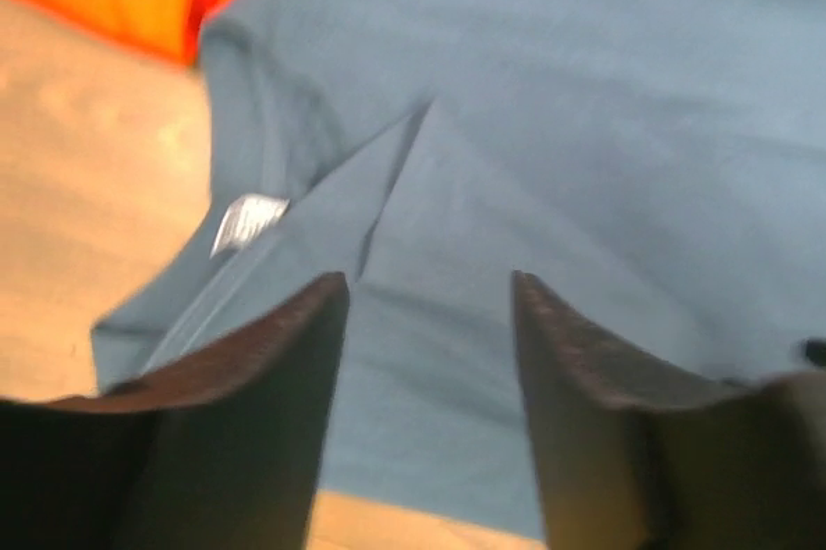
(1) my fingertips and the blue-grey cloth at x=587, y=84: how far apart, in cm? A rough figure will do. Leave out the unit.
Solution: 18
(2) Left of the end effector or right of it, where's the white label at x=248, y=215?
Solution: left
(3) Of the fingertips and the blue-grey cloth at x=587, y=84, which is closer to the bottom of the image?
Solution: the fingertips
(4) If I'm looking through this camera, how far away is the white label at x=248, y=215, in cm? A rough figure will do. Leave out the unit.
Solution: 25
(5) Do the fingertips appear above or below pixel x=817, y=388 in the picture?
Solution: above
